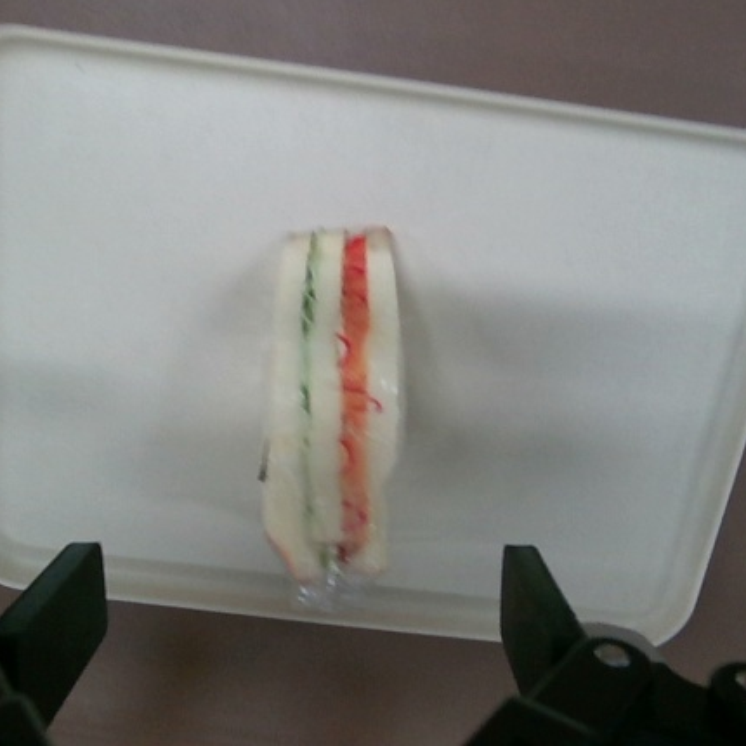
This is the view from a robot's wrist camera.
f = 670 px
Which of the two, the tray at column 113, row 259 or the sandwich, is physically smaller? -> The sandwich.
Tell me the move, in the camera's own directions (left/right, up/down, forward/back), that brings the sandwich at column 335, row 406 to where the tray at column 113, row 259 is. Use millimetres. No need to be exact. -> 103 mm left, 62 mm up and 50 mm forward.
